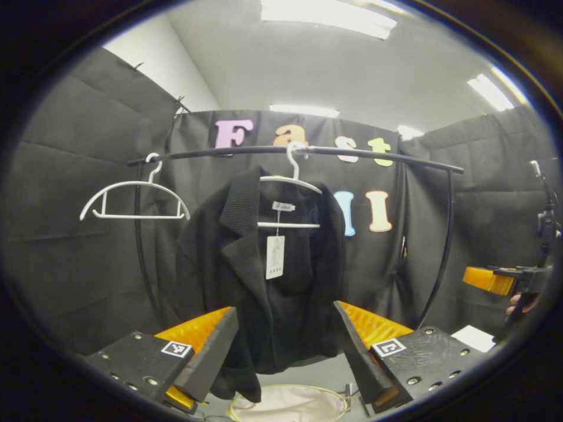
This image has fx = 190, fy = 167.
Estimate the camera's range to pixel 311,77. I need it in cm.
Around 200.4 cm.

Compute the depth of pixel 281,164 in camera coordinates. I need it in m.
Around 1.202 m.

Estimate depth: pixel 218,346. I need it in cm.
Around 9.1 cm.

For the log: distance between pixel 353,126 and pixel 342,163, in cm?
Around 37.3 cm.

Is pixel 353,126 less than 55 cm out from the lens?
No.

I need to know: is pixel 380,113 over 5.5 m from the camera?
No.

